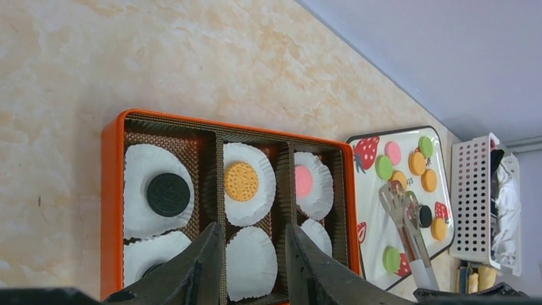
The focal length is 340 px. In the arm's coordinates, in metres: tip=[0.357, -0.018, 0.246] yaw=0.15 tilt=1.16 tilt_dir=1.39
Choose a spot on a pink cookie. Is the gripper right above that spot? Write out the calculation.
Pink cookie: pixel (302, 181)
Going straight down, the gripper lands at: (127, 238)
Gap right in the picture ≈ 0.245 m
Gap up in the picture ≈ 0.085 m
Picture right, in the arm's axes = (cos(yaw), sin(yaw)) = (cos(0.15), sin(0.15)) = (0.989, 0.149)
Picture up, in the arm's axes = (-sin(yaw), cos(yaw)) = (-0.149, 0.989)
Move = gap right × picture right + gap up × picture up = 0.245 × (0.989, 0.149) + 0.085 × (-0.149, 0.989) = (0.230, 0.121) m
Target = tip + move = (0.357, -0.018) + (0.230, 0.121) = (0.587, 0.103) m
Distance to move = √(0.230² + 0.121²) = 0.260 m
Lined up (within 0.02 m)? 0.260 ≥ 0.02, so no
